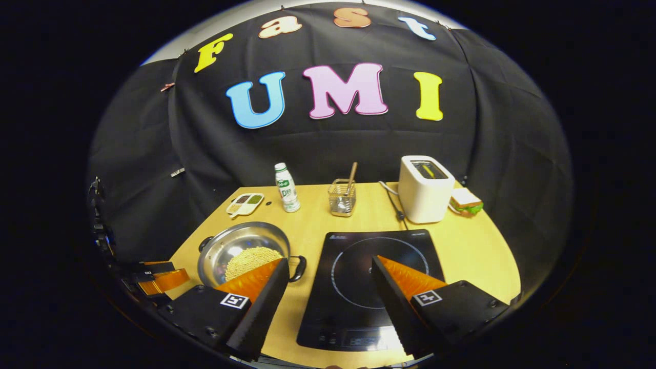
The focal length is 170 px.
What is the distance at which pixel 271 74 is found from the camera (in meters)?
0.597

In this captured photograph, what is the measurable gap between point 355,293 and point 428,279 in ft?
0.752

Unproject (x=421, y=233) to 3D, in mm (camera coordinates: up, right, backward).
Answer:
(-130, 237, -360)

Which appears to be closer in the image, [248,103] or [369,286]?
[369,286]

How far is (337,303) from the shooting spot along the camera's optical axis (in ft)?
0.774

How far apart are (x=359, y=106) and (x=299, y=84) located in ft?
1.043

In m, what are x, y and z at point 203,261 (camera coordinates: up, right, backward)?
(-0.218, -0.329, -0.297)

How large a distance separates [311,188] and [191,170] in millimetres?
767

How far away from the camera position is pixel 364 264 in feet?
1.028

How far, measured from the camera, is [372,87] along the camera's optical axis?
2.039 ft

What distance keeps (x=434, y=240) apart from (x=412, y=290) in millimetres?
397

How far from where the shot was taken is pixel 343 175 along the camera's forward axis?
2.889 ft

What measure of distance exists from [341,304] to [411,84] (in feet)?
3.235

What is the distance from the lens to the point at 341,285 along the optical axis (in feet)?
0.898

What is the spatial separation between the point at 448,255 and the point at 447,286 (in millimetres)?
370

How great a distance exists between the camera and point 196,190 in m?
0.797

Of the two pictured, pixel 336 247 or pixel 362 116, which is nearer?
pixel 336 247

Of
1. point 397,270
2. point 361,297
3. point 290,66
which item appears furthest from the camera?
point 290,66

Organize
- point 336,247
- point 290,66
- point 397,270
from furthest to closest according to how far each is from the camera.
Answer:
point 290,66, point 336,247, point 397,270

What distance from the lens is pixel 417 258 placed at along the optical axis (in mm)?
295

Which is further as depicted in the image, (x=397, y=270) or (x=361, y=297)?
(x=361, y=297)

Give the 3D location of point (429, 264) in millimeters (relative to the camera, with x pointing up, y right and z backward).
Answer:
(-186, 216, -270)

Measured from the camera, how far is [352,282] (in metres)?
0.277
